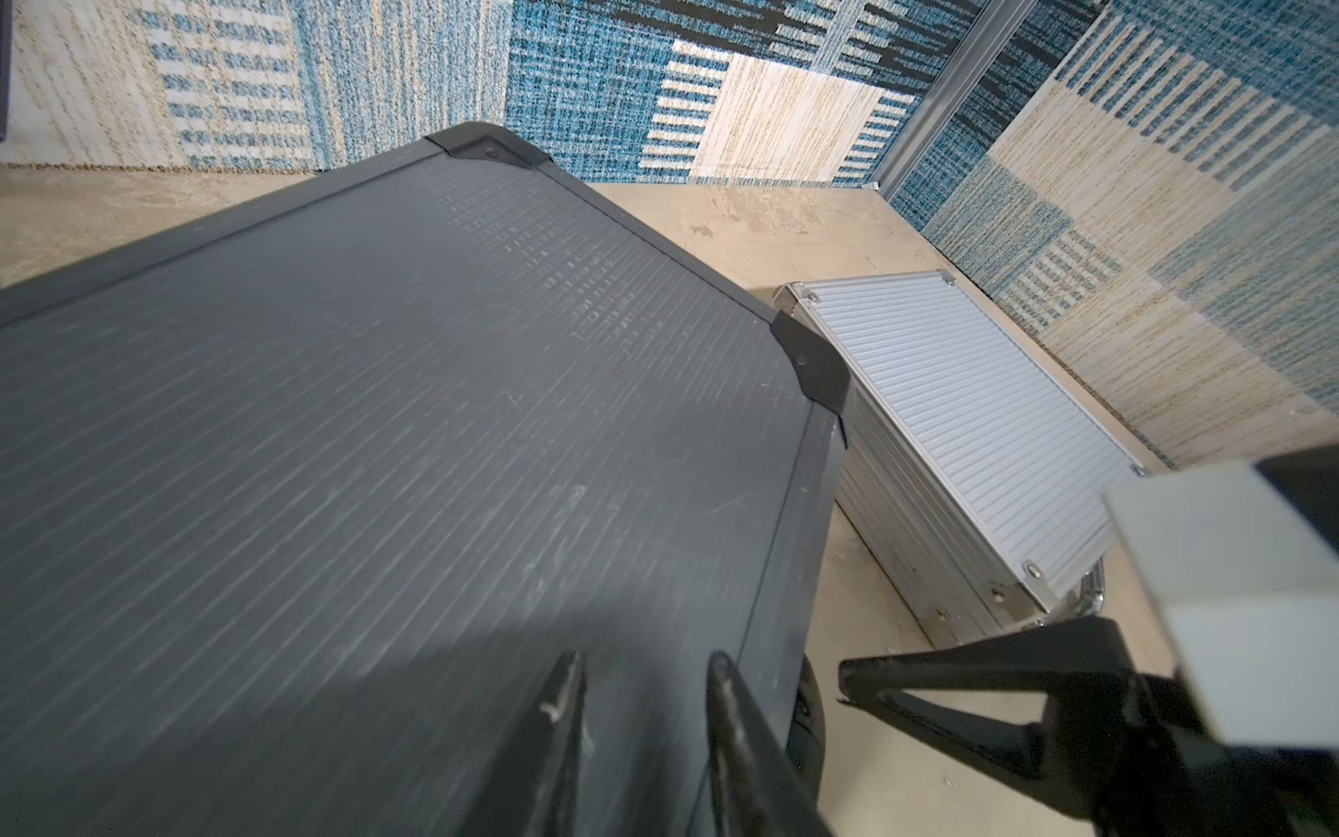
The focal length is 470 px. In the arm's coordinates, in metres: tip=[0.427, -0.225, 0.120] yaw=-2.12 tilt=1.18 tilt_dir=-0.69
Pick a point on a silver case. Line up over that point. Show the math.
Silver case: pixel (964, 404)
Spot straight below the gripper: (623, 690)
Offset right in the image ≈ 0.210 m
Offset up in the image ≈ 0.154 m
Image right, in the arm's axes = (cos(yaw), sin(yaw)) = (cos(-2.12), sin(-2.12)) = (-0.522, -0.853)
Image up, in the arm's axes = (-sin(yaw), cos(yaw)) = (0.853, -0.522)
Move = offset right × image right + offset up × image up = 0.210 × (-0.522, -0.853) + 0.154 × (0.853, -0.522) = (0.022, -0.260) m
Goal = tip + move = (0.427, -0.225) + (0.022, -0.260) = (0.449, -0.485) m
Length of the move = √(0.022² + (-0.260)²) = 0.261 m
Lined up before the move (within 0.02 m)? 0.261 ≥ 0.02, so no
